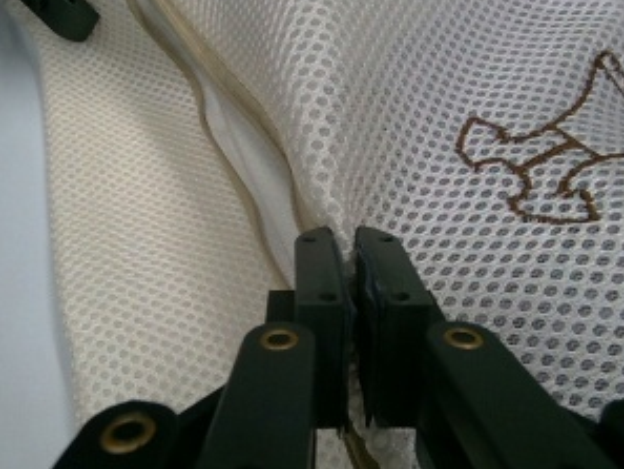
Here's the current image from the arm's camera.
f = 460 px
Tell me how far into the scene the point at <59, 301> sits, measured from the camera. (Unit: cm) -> 16.4 cm
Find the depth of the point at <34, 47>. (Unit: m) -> 0.226 m
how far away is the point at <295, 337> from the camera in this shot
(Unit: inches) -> 2.7 in
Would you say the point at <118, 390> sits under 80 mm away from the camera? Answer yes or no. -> No
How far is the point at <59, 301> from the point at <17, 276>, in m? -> 0.020 m
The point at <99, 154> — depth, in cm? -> 19.7 cm
